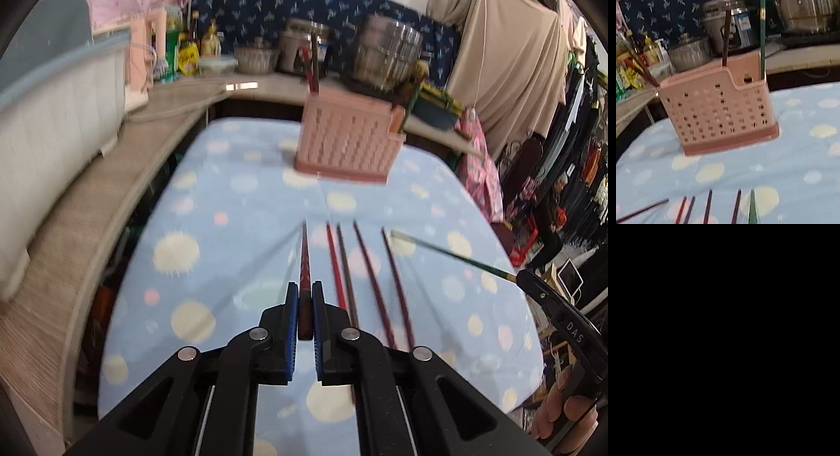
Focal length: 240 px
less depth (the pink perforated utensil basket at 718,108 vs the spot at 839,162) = the spot at 839,162
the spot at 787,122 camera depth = 46 centimeters
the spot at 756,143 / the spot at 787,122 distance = 8 centimeters
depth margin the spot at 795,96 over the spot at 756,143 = 14 centimeters
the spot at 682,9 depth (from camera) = 126 centimeters
